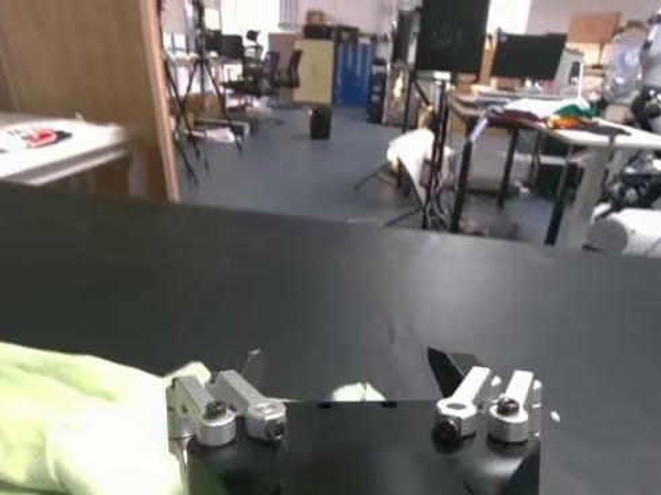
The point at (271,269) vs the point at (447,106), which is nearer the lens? Closer: the point at (271,269)
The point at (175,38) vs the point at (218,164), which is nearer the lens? Closer: the point at (218,164)
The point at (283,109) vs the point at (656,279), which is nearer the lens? Closer: the point at (656,279)
